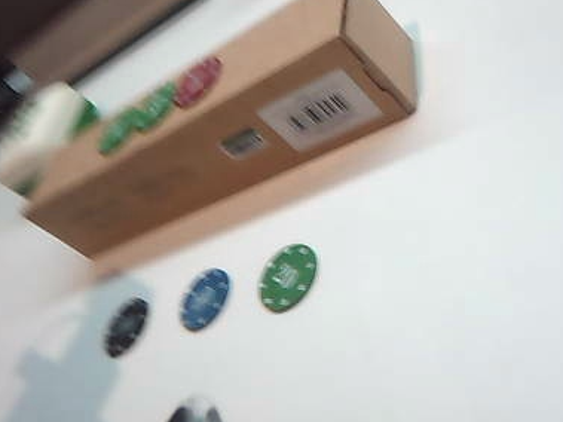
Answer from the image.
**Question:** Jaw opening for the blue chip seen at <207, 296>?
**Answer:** I'd put it at 39 millimetres.

